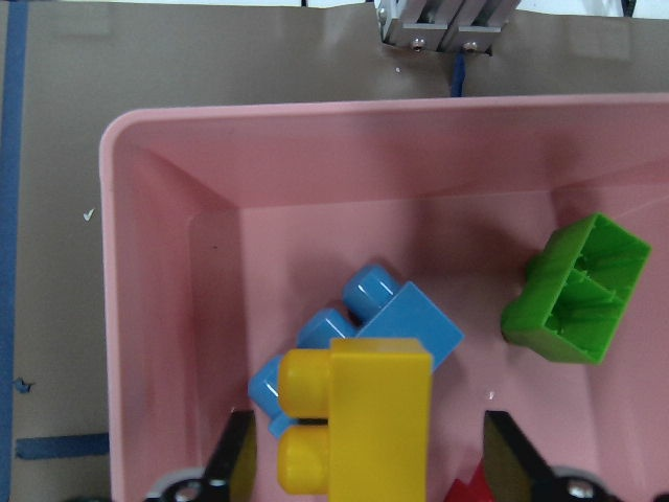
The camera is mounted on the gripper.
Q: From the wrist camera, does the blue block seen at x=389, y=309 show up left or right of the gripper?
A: right
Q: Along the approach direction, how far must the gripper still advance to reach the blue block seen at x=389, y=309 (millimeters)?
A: 73 millimeters
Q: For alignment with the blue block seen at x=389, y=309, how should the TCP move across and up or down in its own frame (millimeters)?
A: right 12 millimeters; up 23 millimeters
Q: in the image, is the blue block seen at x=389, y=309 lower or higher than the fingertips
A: higher
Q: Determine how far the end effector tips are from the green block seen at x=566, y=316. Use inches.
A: 5.3 inches
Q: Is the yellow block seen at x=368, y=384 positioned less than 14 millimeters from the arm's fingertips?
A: no
